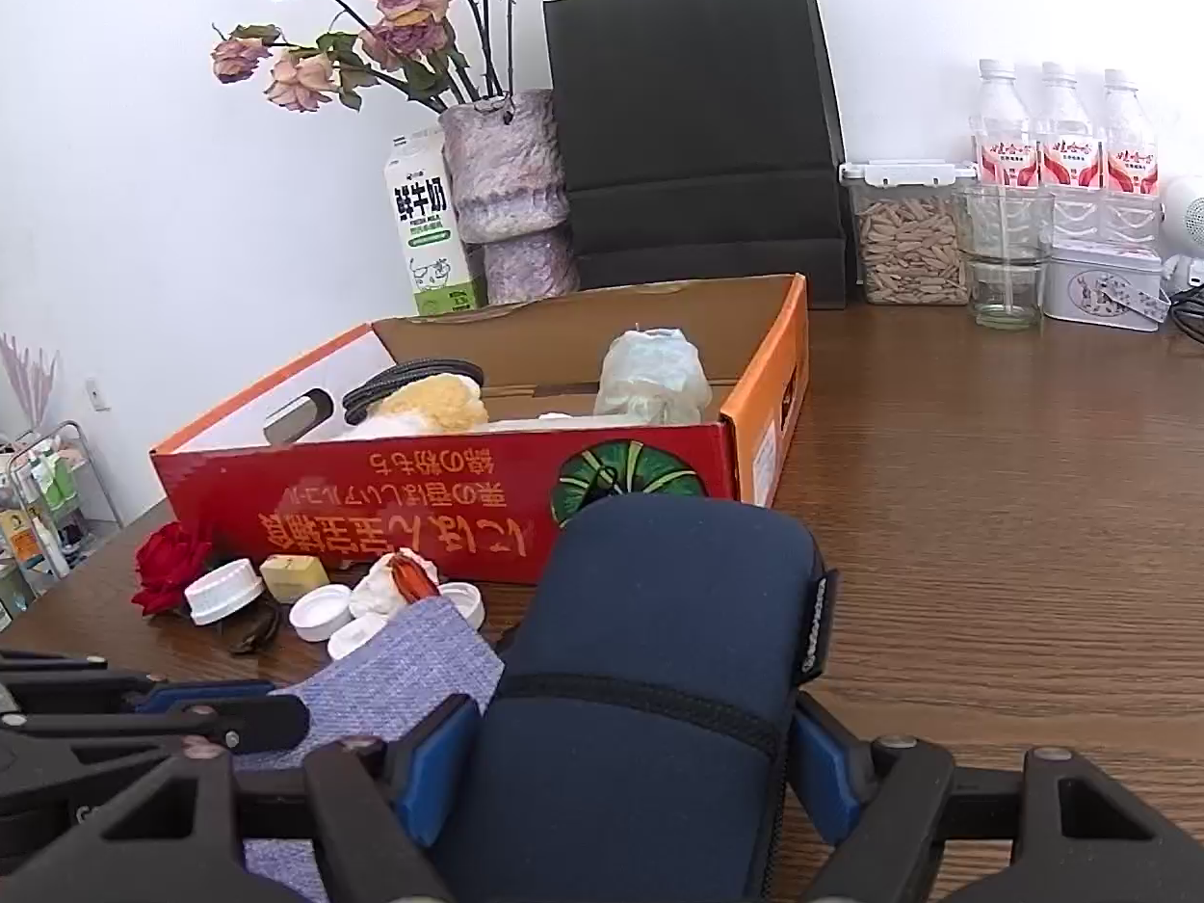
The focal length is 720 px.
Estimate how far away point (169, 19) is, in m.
0.745
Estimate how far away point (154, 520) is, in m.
0.454
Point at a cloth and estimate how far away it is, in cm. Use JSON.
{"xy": [427, 656], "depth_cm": 24.3}
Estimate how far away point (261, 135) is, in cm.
82.1
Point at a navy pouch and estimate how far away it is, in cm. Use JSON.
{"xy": [625, 765], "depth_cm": 11.2}
